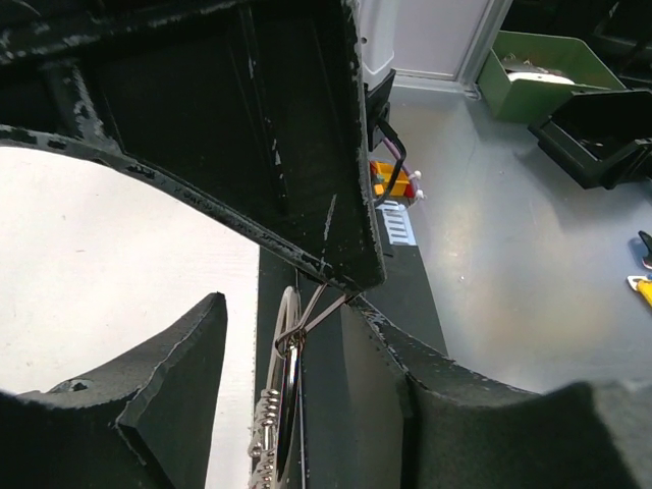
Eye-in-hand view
Say whether the point at (572,341) is located less than 800 millimetres from the camera that shot this. Answer yes or no.
yes
Distance between the point at (327,221) and the point at (393,269) please
A rough figure will do. Don't use digits.
three hundred thirty-six millimetres
Work out how far the point at (327,221) is from the camera's viewpoint. A rough figure will do. Don't use digits.
one hundred twenty millimetres
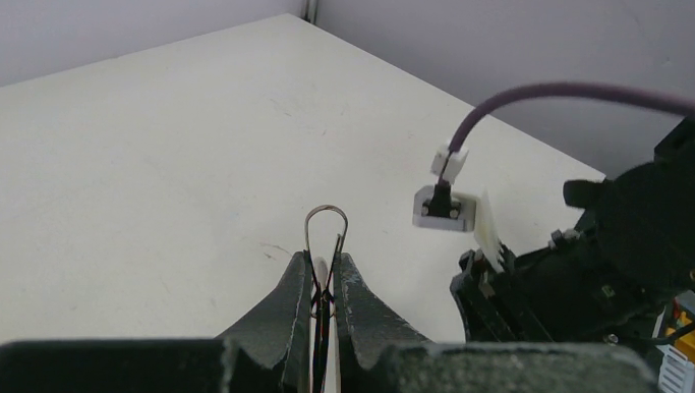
Say whether the point at (245,243) is located less than 600 millimetres from the camera that shot this. Answer yes or no.
yes
Distance between the point at (400,168) and the point at (366,146) please
A rough figure will do. Don't use digits.
sixty-three millimetres
Work out how far the point at (366,146) is from the camera's viewpoint. A rough figure will do. Don't use digits.
six hundred forty-six millimetres
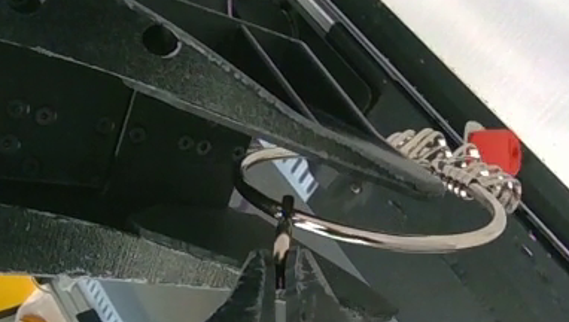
Say whether the point at (264,288) is located less than 200 millimetres from the camera that shot this. Answer yes or no.
yes
Distance between the point at (116,66) and the point at (248,286) please
A rough figure will do. Don't use digits.
seventy-six millimetres
Work out how far the point at (248,286) is from the camera's viewpoint. A rough figure will do. Don't use digits.
one hundred thirteen millimetres
